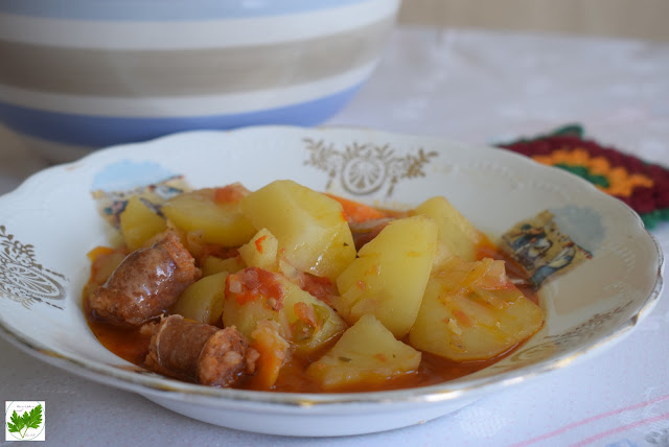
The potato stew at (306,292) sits 35.8 centimetres from the camera.
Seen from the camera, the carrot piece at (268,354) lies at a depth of 33.2 centimetres.
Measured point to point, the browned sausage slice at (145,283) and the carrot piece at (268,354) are 5.7 centimetres apart.
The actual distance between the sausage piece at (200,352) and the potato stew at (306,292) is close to 4.9 centimetres.
